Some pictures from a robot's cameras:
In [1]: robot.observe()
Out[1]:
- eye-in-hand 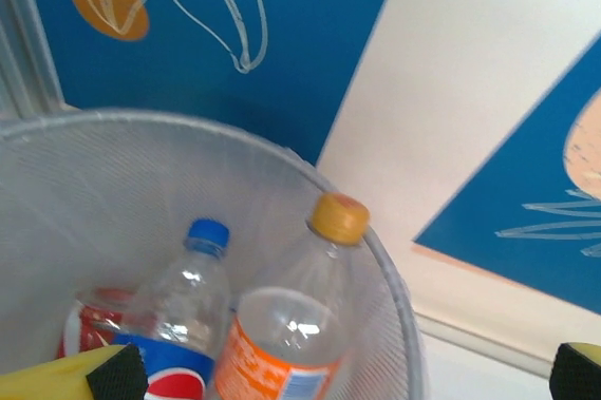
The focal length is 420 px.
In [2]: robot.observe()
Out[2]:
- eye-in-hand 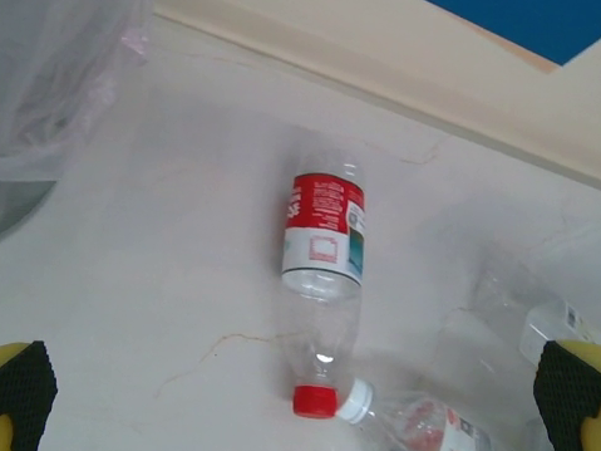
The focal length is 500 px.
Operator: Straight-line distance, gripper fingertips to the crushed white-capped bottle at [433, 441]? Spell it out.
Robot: Thirty-three centimetres.
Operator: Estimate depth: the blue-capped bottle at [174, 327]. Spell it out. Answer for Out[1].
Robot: Twenty-six centimetres.
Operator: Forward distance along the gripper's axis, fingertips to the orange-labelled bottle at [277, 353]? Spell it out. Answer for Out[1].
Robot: Ten centimetres.
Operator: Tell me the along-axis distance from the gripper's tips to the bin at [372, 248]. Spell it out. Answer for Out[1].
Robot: Thirteen centimetres.
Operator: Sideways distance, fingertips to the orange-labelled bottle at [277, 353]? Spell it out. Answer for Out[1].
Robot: Left: four centimetres.
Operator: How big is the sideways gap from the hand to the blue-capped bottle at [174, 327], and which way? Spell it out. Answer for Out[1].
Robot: Left: eleven centimetres.
